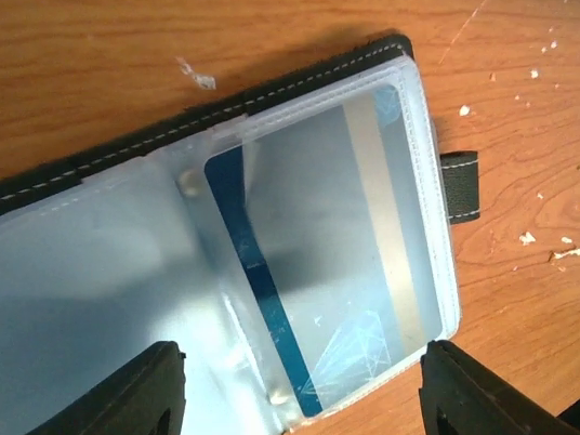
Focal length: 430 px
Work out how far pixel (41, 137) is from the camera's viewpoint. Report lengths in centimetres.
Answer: 8.9 cm, roughly.
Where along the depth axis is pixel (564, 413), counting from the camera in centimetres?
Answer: It's 25.7 cm away.
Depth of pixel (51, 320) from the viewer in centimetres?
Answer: The depth is 9.1 cm.
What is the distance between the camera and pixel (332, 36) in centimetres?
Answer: It's about 11.7 cm away.
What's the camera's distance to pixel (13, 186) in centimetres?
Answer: Its depth is about 8.7 cm.
